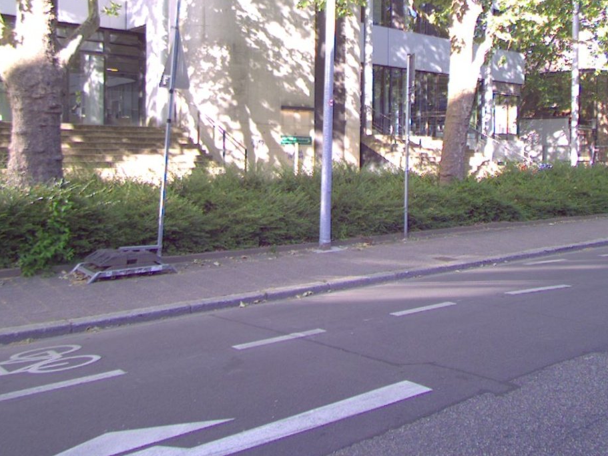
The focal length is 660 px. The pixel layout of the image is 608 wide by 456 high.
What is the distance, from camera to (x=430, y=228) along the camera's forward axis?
1249cm

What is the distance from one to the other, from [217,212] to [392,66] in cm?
2412

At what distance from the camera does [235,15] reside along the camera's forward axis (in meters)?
18.7

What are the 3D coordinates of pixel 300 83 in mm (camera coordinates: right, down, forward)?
(-96, -4346, 20391)

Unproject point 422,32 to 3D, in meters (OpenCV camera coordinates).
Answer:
(5.66, -8.97, 30.88)

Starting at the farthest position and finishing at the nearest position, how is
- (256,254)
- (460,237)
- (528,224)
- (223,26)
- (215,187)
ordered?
(223,26) > (528,224) > (460,237) > (215,187) > (256,254)

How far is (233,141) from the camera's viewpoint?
19144 mm

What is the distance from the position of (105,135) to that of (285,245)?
8367 millimetres

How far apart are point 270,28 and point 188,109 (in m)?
3.42

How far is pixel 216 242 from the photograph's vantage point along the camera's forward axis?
9.73 metres

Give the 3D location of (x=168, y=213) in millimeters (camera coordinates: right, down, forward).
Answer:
(-1900, -194, 9387)

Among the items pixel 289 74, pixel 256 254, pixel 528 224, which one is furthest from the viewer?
pixel 289 74

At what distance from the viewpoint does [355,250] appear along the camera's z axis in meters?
10.4

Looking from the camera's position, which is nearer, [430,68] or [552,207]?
[552,207]

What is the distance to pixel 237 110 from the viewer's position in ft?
62.7

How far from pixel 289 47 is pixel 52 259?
44.0ft

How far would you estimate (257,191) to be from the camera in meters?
11.1

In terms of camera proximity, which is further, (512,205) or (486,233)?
(512,205)

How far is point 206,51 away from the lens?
18.7 m

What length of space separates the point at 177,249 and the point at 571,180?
40.5 ft

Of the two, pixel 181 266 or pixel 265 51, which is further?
pixel 265 51

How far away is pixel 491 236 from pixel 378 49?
61.1 ft

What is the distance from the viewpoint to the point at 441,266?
31.6 ft
